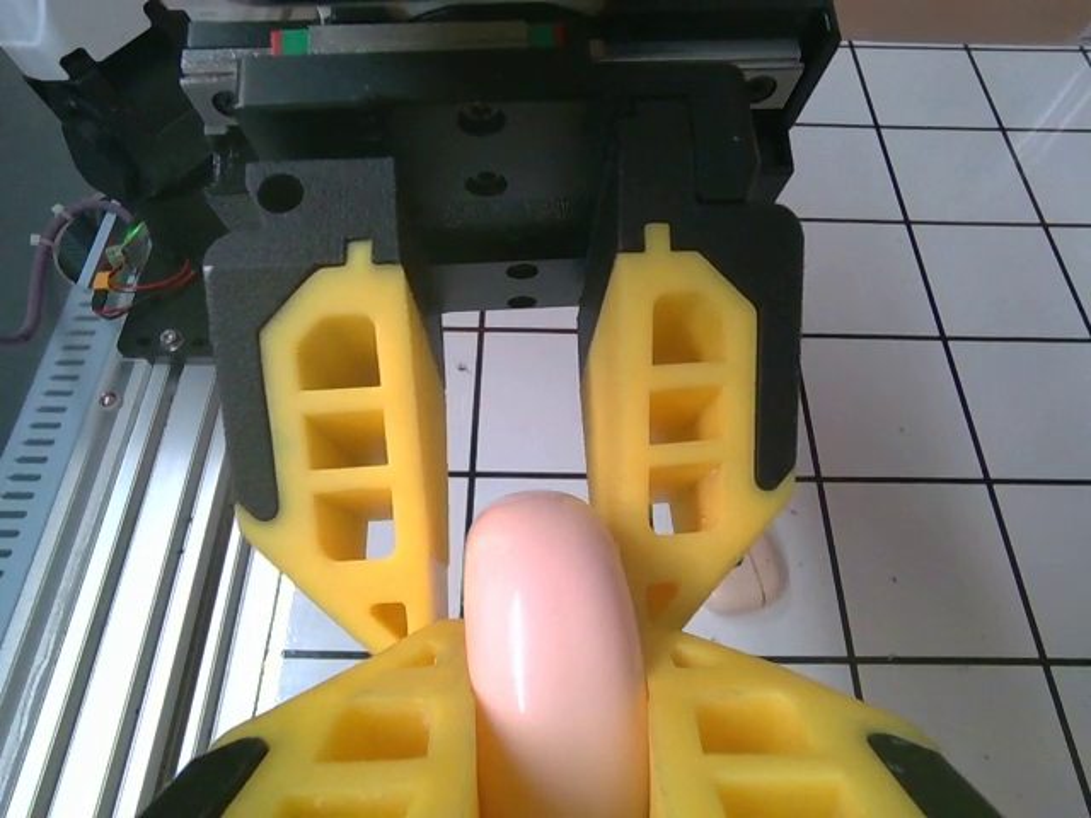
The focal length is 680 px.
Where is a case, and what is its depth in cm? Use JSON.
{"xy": [551, 646], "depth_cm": 7.1}
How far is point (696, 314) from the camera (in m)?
0.10
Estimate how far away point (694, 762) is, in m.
0.06
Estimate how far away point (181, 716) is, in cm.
32.6
